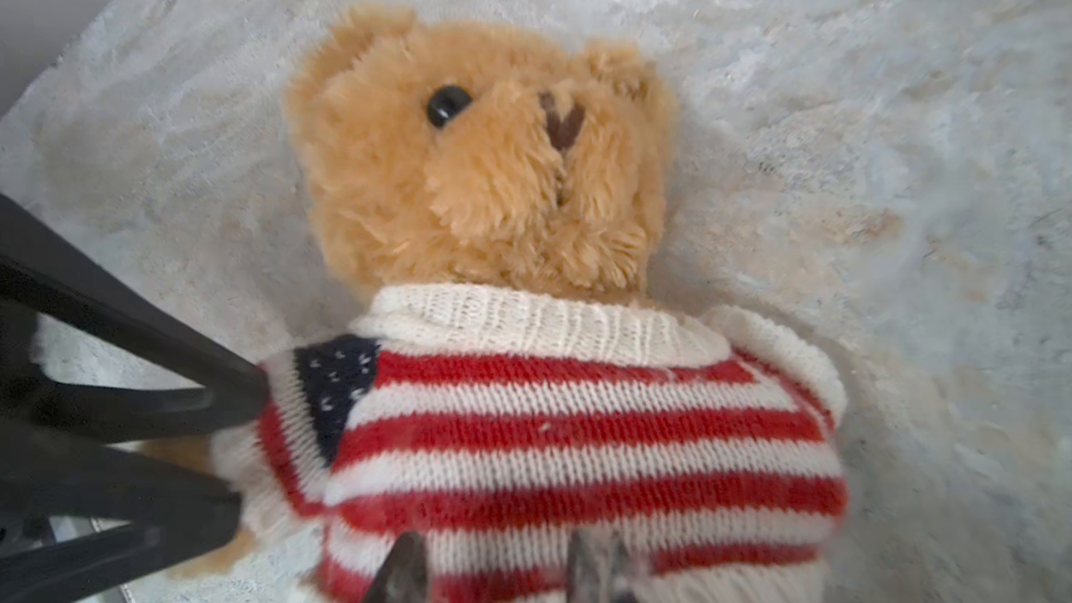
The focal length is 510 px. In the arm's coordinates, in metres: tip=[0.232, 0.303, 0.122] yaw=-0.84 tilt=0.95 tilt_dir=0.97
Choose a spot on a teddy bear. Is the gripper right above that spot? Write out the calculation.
Teddy bear: at (478, 159)
Spot straight below the gripper: (502, 558)
Gap right in the image ≈ -0.001 m
Gap up in the image ≈ 0.088 m
Image right, in the arm's axes = (cos(yaw), sin(yaw)) = (cos(-0.84), sin(-0.84)) = (0.667, -0.745)
Image up, in the arm's axes = (-sin(yaw), cos(yaw)) = (0.745, 0.667)
Move = gap right × image right + gap up × image up = -0.001 × (0.667, -0.745) + 0.088 × (0.745, 0.667) = (0.065, 0.059) m
Goal = tip + move = (0.232, 0.303) + (0.065, 0.059) = (0.297, 0.362) m
Length of the move = √(0.065² + 0.059²) = 0.088 m
Lined up (within 0.02 m)? 0.088 ≥ 0.02, so no
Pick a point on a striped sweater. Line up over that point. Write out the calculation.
Striped sweater: at (572, 441)
Spot straight below the gripper: (502, 558)
Gap right in the image ≈ 0.016 m
Gap up in the image ≈ 0.022 m
Image right, in the arm's axes = (cos(yaw), sin(yaw)) = (cos(-0.84), sin(-0.84)) = (0.667, -0.745)
Image up, in the arm's axes = (-sin(yaw), cos(yaw)) = (0.745, 0.667)
Move = gap right × image right + gap up × image up = 0.016 × (0.667, -0.745) + 0.022 × (0.745, 0.667) = (0.027, 0.003) m
Goal = tip + move = (0.232, 0.303) + (0.027, 0.003) = (0.259, 0.306) m
Length of the move = √(0.027² + 0.003²) = 0.027 m
Lined up before moving (within 0.02 m)? 0.027 ≥ 0.02, so no
